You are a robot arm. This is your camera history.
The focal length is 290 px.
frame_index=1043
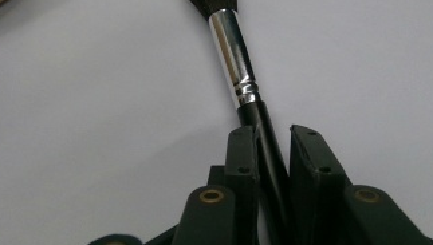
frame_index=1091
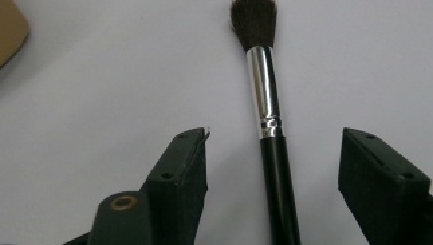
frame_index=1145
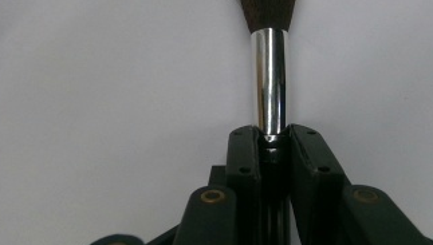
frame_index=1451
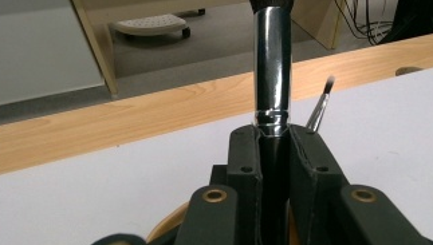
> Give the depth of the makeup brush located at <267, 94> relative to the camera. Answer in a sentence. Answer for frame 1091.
Its depth is about 12.9 cm.
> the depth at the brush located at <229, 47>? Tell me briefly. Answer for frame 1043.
Looks like 11.6 cm.
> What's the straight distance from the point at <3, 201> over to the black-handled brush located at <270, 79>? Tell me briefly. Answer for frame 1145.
About 11.1 cm.
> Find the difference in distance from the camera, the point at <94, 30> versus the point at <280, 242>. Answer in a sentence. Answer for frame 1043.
The point at <94, 30> sits 5.7 cm further back.
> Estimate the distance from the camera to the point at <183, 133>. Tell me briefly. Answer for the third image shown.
Around 11.2 cm.
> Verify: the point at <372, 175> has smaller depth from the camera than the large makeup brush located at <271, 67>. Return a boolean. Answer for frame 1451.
false
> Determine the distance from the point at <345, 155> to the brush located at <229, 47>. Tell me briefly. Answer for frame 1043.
Around 6.4 cm.
